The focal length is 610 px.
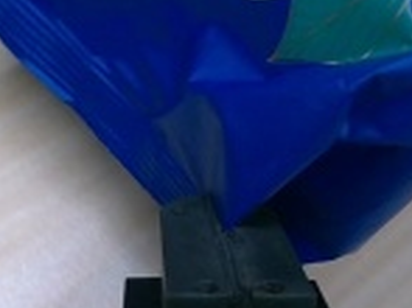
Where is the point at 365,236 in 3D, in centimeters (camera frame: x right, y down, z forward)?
(2.4, 1.3, 9.4)

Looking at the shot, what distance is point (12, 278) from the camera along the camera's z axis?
13.1cm

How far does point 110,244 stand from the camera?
13.7 centimetres

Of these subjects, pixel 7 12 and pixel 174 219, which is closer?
pixel 174 219

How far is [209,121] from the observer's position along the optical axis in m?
0.088

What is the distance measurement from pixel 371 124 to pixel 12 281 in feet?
0.292

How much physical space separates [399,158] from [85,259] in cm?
7.9

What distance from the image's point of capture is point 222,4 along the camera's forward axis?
8.4 centimetres

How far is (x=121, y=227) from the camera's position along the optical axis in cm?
14.0

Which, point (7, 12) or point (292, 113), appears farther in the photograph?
point (7, 12)

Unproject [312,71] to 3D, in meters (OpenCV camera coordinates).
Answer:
(0.013, -0.010, 0.078)

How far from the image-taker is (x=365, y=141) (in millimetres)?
78

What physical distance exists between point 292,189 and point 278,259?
0.042 feet

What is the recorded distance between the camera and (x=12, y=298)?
0.422ft

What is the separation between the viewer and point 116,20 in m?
0.097

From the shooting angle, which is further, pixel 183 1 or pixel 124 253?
pixel 124 253

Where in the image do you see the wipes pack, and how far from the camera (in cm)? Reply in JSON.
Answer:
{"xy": [351, 37], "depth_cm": 7.6}
